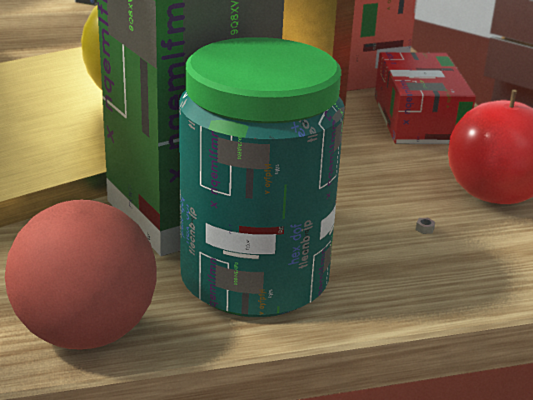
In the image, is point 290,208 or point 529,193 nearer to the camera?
point 290,208

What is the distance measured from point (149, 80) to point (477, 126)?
198 millimetres

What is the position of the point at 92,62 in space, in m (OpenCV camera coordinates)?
(-0.112, -0.088, 0.581)

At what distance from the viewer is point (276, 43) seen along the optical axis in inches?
16.94

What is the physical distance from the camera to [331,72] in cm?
40.1

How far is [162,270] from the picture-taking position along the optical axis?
471 mm

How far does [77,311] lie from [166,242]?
10.8 centimetres

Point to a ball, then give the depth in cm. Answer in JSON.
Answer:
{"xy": [81, 274], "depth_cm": 37.4}

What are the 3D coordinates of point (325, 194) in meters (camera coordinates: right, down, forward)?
(0.027, -0.002, 0.416)

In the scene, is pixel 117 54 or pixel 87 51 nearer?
pixel 117 54

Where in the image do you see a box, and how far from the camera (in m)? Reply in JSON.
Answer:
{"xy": [421, 97], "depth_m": 0.597}

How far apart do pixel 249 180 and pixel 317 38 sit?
240mm

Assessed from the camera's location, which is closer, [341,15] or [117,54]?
[117,54]

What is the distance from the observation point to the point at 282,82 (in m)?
0.388

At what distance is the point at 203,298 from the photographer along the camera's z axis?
1.436ft

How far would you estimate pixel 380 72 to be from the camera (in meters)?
0.661

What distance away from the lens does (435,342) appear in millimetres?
436

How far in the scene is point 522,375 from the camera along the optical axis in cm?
152.1

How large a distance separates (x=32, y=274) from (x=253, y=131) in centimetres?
11.0
